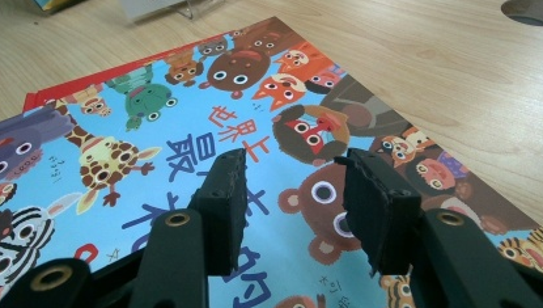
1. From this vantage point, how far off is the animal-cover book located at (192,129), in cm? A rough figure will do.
17
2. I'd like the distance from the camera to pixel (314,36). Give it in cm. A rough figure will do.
25
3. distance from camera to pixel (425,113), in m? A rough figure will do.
0.18
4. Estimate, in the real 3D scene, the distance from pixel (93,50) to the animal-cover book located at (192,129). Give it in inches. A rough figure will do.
7
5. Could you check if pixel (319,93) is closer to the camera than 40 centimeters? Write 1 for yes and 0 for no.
1
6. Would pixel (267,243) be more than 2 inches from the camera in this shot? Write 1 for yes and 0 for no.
1
